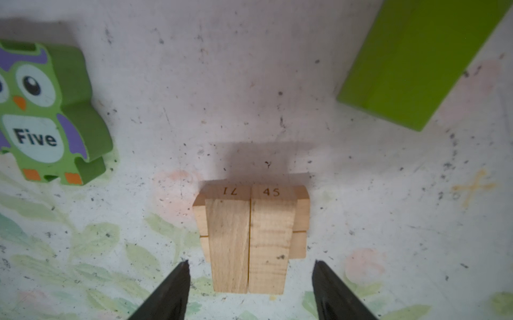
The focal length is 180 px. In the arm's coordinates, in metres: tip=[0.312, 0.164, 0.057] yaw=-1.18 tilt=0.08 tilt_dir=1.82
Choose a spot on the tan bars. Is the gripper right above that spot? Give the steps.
Tan bars: pixel (250, 238)
Going straight down, the gripper lands at: (251, 247)
Offset right in the picture ≈ -0.001 m
Offset up in the picture ≈ 0.007 m
Picture right, in the arm's axes = (cos(yaw), sin(yaw)) = (cos(-1.18), sin(-1.18)) = (0.381, -0.925)
Picture up, in the arm's axes = (-sin(yaw), cos(yaw)) = (0.925, 0.381)
Move = offset right × picture right + offset up × picture up = -0.001 × (0.381, -0.925) + 0.007 × (0.925, 0.381) = (0.006, 0.004) m
New position = tip + move = (0.312, 0.164) + (0.006, 0.004) = (0.318, 0.168) m
Length of the move = √(0.006² + 0.004²) = 0.007 m
Lined up (within 0.02 m)? 0.007 < 0.02, so yes
